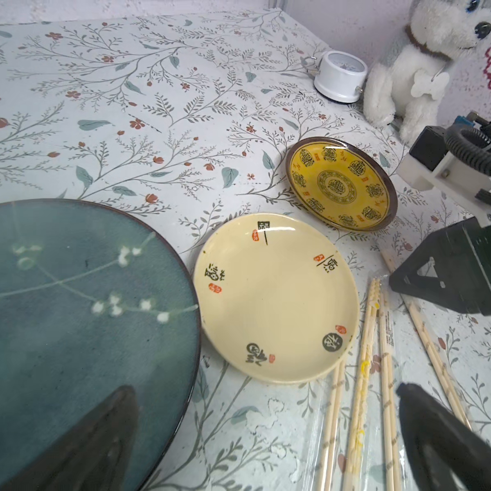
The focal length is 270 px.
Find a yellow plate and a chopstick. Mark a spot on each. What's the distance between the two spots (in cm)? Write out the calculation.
Yellow plate: pixel (274, 282), depth: about 25.2 cm
Chopstick: pixel (446, 379), depth: about 24.6 cm
Gap in the image plane: about 17.5 cm
Depth gap = 25.2 - 24.6 = 0.6 cm
Total distance = sqrt(gap in the image plane^2 + depth gap^2) = sqrt(17.5^2 + 0.6^2) = 17.5 cm
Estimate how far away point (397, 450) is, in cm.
20.7
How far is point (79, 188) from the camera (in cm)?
25.9
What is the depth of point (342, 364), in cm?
22.7
